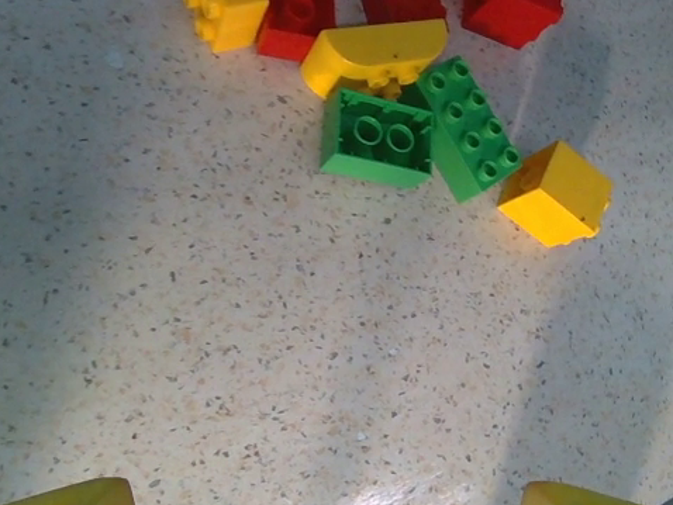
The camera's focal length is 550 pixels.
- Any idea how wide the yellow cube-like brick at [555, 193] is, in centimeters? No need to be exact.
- Around 5 centimeters
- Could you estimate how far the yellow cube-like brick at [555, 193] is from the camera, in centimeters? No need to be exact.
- Around 26 centimeters
